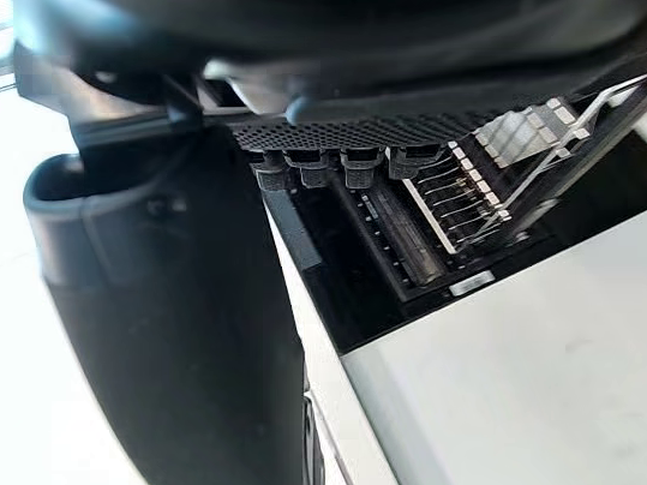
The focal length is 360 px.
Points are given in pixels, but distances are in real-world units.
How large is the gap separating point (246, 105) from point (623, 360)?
0.536 metres

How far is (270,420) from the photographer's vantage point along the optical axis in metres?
0.066

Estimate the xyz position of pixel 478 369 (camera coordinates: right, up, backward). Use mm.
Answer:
(176, -144, -406)

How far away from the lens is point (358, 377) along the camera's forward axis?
0.393 metres

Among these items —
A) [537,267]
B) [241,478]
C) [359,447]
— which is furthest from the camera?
[537,267]

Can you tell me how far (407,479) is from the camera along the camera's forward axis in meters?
0.352

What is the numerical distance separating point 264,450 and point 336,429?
314 millimetres

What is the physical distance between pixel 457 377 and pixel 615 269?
0.875 feet

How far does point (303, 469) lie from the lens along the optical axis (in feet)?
0.252

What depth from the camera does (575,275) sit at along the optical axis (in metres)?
0.463

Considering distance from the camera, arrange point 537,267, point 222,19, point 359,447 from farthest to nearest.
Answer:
point 537,267 > point 359,447 > point 222,19

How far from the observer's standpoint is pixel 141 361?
5.3cm

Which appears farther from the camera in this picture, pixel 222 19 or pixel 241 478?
pixel 241 478

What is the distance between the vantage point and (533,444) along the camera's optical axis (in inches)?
14.72

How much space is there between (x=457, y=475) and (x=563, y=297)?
0.828 feet

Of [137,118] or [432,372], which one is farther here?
[432,372]

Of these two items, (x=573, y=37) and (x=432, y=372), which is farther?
(x=432, y=372)

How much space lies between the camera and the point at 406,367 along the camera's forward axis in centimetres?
40.1

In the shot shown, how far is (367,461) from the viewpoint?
0.334 metres

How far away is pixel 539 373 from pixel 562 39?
0.456 meters

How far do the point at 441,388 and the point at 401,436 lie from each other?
0.068m

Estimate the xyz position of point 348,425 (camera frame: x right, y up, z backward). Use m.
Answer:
(0.025, -0.178, -0.348)

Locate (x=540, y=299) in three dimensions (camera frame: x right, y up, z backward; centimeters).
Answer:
(27.1, -7.1, -44.8)
